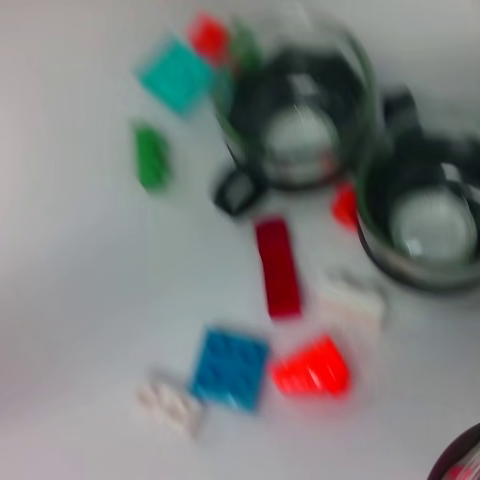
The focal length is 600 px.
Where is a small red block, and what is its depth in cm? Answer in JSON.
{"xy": [207, 32], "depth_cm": 33.8}
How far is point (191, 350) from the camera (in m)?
0.287
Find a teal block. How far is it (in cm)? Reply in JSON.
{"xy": [178, 77], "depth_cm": 32.6}
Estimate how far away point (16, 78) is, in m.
0.354
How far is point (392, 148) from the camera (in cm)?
27.0
